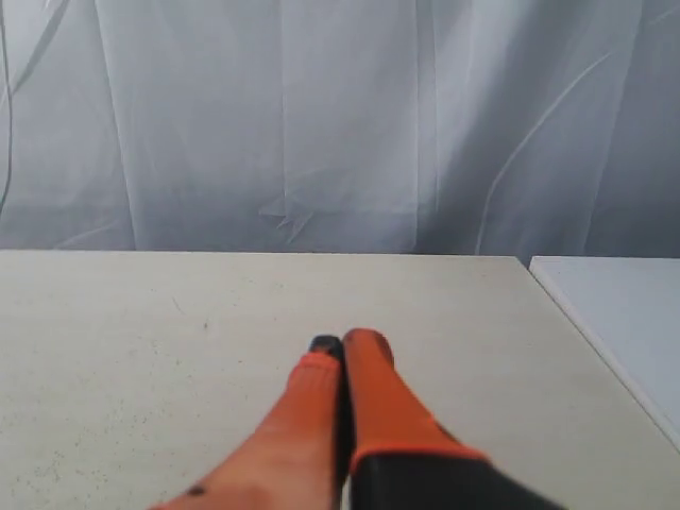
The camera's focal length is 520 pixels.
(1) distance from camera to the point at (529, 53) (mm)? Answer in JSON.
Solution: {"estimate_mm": 759}
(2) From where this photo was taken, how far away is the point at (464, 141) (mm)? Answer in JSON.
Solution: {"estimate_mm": 818}
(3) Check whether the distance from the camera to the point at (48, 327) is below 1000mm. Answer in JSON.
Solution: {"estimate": true}
